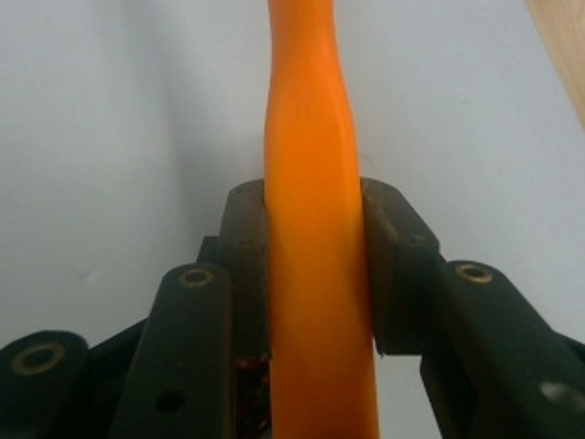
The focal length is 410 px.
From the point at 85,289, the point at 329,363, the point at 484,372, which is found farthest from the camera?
the point at 85,289

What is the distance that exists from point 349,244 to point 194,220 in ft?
0.244

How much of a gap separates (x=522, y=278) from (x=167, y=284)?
16.9 cm

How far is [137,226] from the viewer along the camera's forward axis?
13.8 cm

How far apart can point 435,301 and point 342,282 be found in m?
0.020

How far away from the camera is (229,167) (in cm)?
15.4

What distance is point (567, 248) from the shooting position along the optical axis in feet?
0.649

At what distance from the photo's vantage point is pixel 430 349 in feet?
0.248

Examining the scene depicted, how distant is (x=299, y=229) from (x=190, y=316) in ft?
0.106

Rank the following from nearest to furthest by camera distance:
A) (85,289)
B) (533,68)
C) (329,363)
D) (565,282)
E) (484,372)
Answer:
(484,372), (329,363), (85,289), (565,282), (533,68)

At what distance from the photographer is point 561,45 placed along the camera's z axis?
269mm

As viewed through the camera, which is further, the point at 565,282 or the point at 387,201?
the point at 565,282

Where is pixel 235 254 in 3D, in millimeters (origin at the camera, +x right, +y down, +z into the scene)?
(-11, 7, 77)

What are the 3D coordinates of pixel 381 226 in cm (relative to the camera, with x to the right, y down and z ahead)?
(1.8, 0.1, 8.4)

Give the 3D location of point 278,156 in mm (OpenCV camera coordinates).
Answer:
(-3, -13, 88)

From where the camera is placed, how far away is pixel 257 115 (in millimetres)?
164

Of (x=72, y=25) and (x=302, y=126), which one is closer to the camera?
(x=302, y=126)

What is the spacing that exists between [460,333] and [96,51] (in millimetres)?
155

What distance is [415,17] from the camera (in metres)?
0.208

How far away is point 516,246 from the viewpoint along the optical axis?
18.8 centimetres

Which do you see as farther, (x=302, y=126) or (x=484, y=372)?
(x=302, y=126)

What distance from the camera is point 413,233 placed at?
0.257 feet
